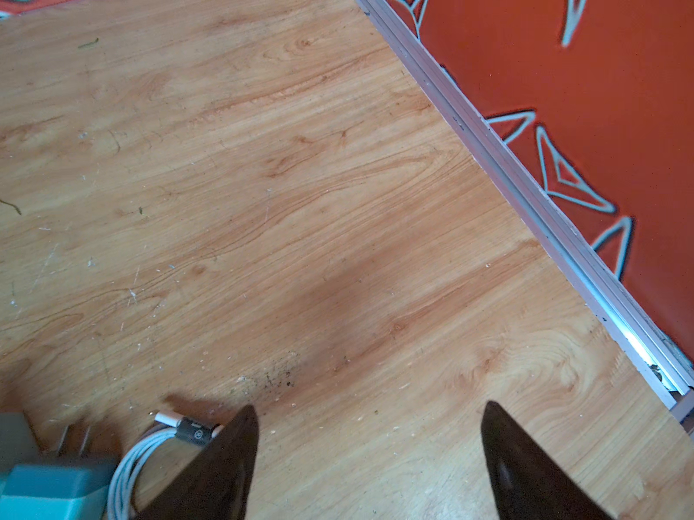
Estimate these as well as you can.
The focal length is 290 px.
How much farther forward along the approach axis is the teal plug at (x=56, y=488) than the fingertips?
0.022 metres
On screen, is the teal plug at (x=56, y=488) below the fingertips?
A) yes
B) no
A
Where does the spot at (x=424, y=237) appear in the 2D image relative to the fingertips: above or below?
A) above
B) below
A
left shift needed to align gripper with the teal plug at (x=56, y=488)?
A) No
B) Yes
B
